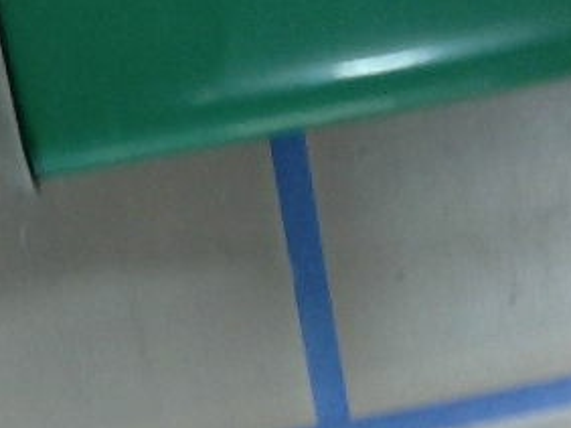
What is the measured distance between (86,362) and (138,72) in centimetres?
11.1

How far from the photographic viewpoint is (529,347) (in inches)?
11.19

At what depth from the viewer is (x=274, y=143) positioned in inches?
10.16

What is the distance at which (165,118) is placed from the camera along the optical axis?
0.181m

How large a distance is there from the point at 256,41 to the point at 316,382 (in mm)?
124

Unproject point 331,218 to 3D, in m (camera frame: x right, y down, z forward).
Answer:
(0.013, 0.001, 0.265)

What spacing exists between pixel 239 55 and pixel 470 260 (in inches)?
4.77

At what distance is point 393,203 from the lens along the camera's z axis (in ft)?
0.879

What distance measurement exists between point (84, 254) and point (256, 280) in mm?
49

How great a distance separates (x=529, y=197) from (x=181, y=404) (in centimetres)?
11.6

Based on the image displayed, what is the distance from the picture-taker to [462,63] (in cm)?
19.0

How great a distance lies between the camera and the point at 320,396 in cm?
27.5

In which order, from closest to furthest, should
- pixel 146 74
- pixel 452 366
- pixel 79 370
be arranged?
pixel 146 74
pixel 79 370
pixel 452 366

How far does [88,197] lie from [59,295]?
0.093ft

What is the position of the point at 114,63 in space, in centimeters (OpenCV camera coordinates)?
(-3.3, -2.9, 17.7)

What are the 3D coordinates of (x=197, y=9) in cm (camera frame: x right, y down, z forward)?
(-1.7, -3.9, 17.8)

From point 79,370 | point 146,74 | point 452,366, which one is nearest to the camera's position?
point 146,74

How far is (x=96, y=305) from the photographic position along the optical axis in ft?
0.846

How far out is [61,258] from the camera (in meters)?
0.254

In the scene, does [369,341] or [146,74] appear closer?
[146,74]

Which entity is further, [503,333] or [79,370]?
[503,333]

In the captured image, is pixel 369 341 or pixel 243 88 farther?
pixel 369 341

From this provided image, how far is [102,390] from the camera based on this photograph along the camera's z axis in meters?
0.263
